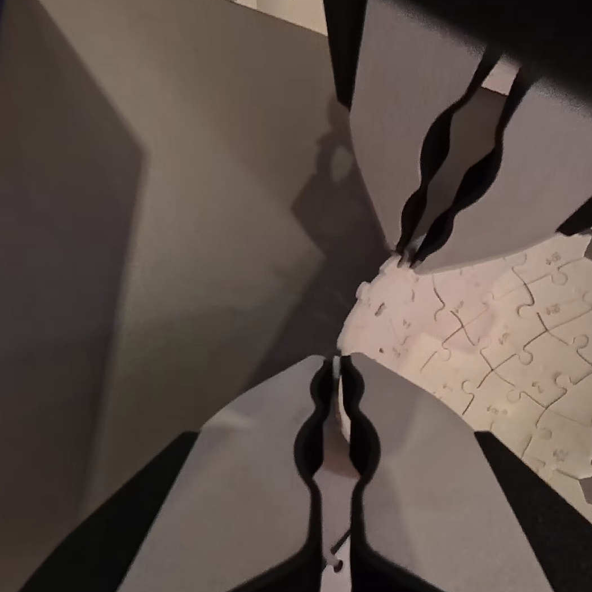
Query: which of the spot at 301,187 and the spot at 456,520 does the camera see from farther away
a) the spot at 301,187 b) the spot at 456,520
Result: a
Query: which one closer to camera, the spot at 579,557 or the spot at 333,276?
a) the spot at 579,557 b) the spot at 333,276
Result: a
Query: Report the depth value at the spot at 194,181.
a) 37 cm b) 9 cm c) 18 cm
Result: c
